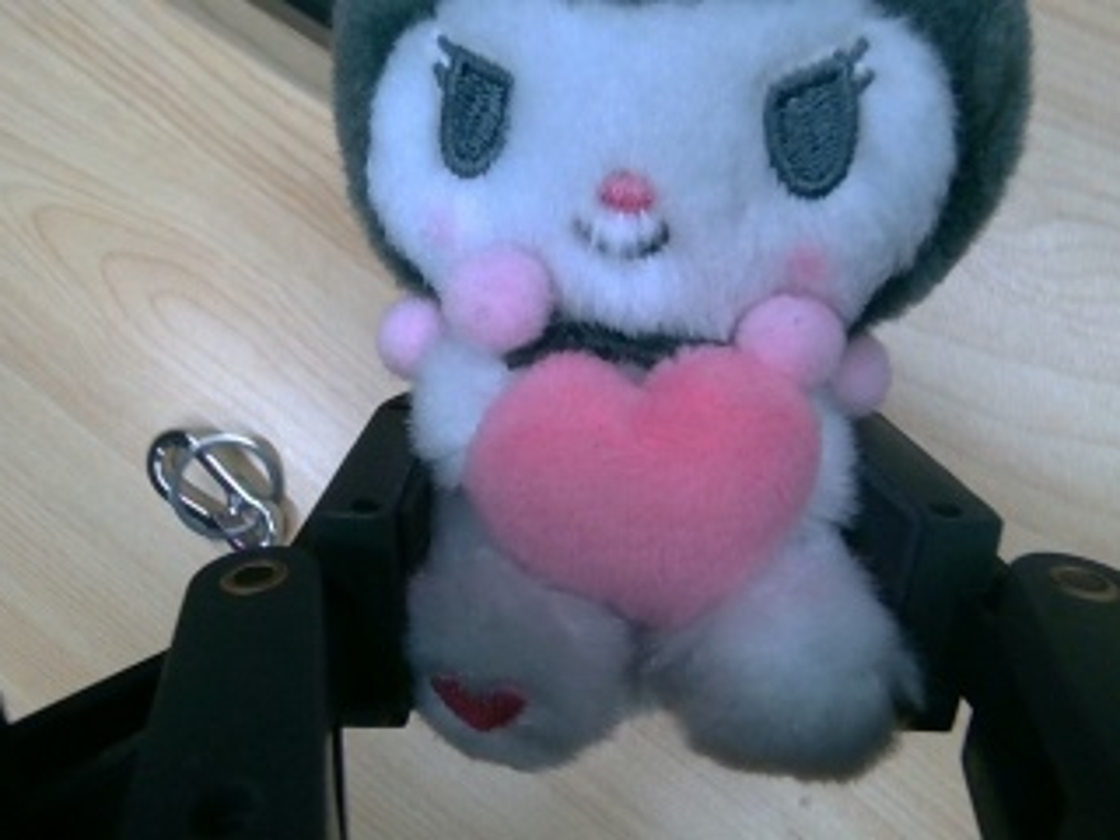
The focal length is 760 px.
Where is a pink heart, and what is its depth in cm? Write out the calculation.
Location: (638, 481)
Opposite edges: (579, 594), (701, 350)
Apparent span = sqrt((701 - 579)^2 + (594 - 350)^2) = 273 px
Actual span: about 2.1 cm
Depth = focal length * actual span / apparent span = 760 * 2.1 / 273 = 5.8 cm
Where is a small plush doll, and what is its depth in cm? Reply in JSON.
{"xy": [677, 183], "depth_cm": 5.9}
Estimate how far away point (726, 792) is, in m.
0.20
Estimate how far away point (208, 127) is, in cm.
23.2
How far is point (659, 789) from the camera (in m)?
0.20
